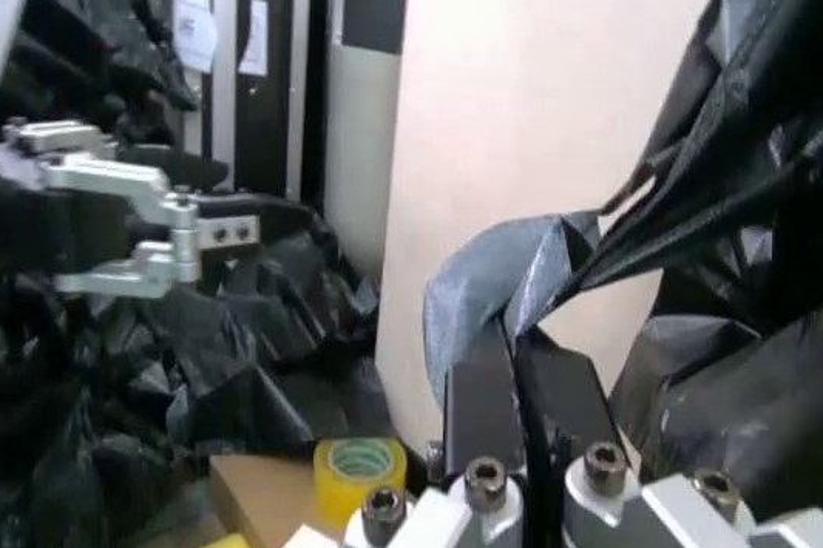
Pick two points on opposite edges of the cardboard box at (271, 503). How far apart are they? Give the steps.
Physical span: about 12.8 cm
Opposite edges: (218, 515), (313, 494)
Span in the image = sqrt((313 - 218)^2 + (515 - 494)^2) = 97 px
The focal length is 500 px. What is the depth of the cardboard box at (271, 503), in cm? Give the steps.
Depth = focal length * physical span / span in the image = 500 * 12.8 / 97 = 66.0 cm
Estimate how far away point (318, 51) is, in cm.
111.3
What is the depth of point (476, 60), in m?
0.636
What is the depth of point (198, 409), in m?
0.689
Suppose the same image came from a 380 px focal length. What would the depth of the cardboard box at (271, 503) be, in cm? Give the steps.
Depth = focal length * physical span / span in the image = 380 * 12.8 / 97 = 50.1 cm
